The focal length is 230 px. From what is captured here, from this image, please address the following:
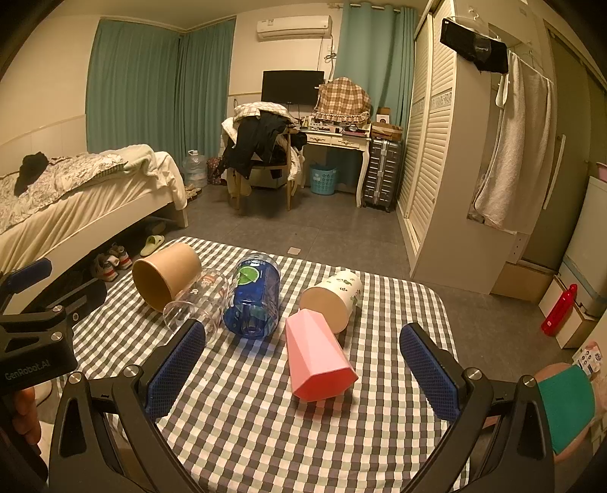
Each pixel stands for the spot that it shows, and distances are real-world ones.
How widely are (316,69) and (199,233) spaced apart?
2.233 meters

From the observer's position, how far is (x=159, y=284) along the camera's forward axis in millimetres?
334

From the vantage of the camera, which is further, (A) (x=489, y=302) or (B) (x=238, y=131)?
(B) (x=238, y=131)

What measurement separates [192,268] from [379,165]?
2157mm

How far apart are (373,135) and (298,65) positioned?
50.66 inches

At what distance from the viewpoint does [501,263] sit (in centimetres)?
107.0

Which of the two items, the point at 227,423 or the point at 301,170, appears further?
the point at 301,170

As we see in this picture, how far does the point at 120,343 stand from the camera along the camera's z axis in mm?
238

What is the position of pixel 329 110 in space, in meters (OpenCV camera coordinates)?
(0.272, -1.542, 2.154)

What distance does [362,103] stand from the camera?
207.5 cm

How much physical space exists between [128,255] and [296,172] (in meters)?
1.459

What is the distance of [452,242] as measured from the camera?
3.672 feet

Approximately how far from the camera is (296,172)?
6.153ft

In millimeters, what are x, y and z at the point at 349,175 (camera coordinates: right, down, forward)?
(524, -898, 2537)

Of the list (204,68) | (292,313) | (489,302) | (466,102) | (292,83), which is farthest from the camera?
(204,68)

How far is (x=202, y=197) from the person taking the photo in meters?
2.305

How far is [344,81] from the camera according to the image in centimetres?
204.8
